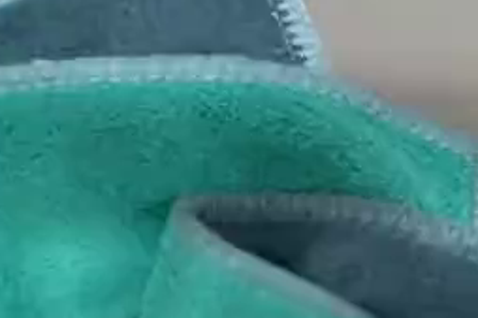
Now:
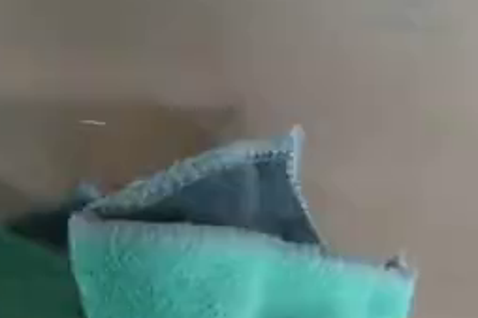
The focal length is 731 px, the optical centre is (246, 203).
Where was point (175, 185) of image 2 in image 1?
moved
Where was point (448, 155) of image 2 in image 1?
out of view
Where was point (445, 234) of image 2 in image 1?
out of view
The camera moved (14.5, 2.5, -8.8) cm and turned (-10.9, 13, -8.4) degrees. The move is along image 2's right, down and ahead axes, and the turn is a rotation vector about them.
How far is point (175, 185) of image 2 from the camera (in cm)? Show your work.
Match in image 1: it moved, so can't triangulate
Estimated depth ≈ 15.0 cm
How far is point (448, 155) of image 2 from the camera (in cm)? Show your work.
Match in image 1: out of view, so can't triangulate
Estimated depth ≈ 32.2 cm
